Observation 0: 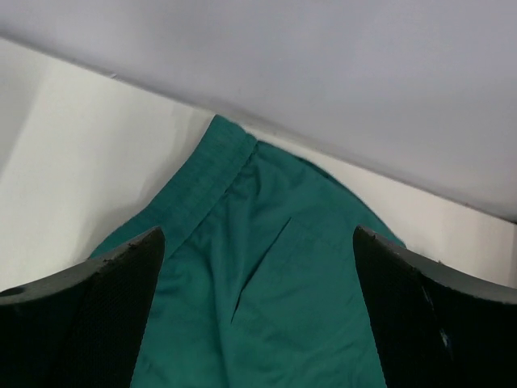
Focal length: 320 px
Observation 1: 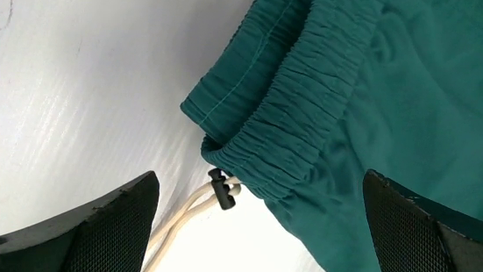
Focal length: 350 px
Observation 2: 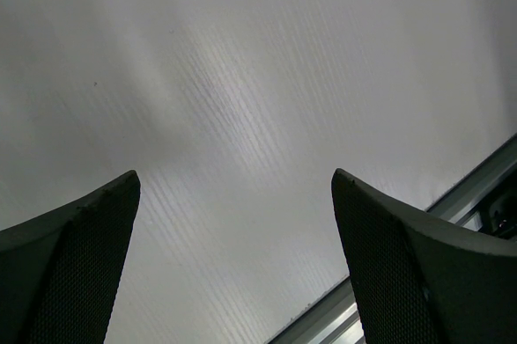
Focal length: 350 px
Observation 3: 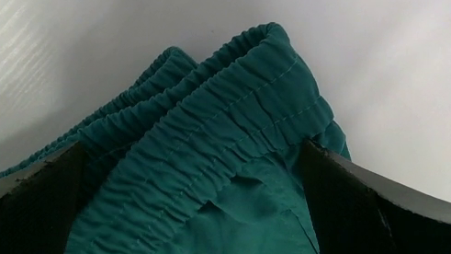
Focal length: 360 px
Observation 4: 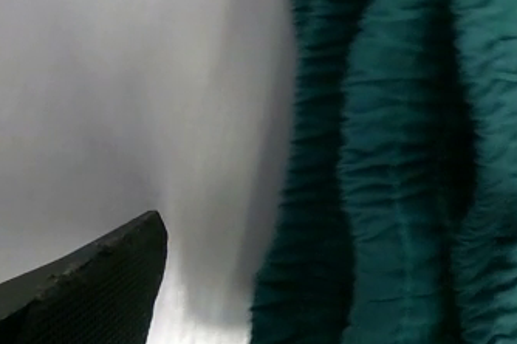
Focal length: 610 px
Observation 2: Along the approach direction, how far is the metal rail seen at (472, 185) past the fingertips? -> approx. 10.0cm
